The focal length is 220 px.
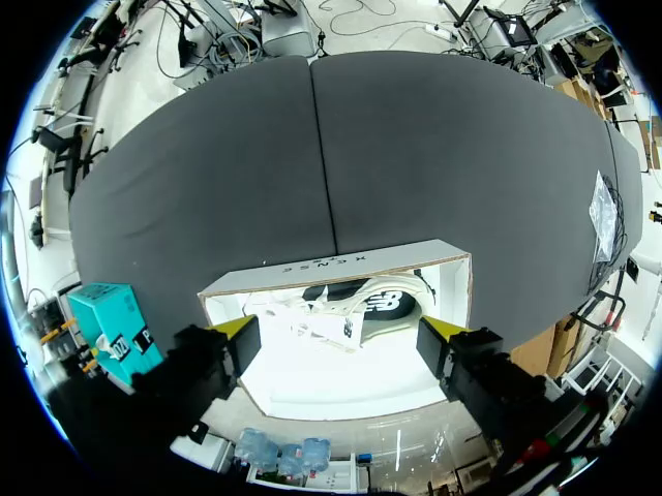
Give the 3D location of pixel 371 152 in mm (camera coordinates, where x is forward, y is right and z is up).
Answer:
(315, 56, 141)

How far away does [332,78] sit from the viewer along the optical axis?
291 mm

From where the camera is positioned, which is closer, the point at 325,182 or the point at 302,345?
the point at 325,182

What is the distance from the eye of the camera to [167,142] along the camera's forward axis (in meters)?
0.319

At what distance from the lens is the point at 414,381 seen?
14.06 inches

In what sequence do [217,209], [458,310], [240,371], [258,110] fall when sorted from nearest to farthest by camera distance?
[240,371] < [458,310] < [258,110] < [217,209]

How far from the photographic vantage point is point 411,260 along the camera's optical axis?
0.863ft

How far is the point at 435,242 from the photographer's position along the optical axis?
0.320m

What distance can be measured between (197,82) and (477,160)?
579 mm

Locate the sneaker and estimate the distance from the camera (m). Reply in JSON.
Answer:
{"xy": [362, 305], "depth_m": 0.257}

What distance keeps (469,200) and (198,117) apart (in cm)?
52.8

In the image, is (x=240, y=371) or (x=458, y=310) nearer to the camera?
(x=240, y=371)

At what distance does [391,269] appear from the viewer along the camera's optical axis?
0.248 m

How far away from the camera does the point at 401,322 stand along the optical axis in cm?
26.7

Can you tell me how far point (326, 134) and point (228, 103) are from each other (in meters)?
0.202

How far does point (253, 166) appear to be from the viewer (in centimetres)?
32.7

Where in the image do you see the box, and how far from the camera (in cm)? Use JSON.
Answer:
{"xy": [341, 261], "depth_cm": 30.9}

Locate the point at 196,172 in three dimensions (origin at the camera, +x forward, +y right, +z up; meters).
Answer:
(0.331, -0.260, 0.133)

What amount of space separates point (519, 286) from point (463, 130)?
1.143 ft
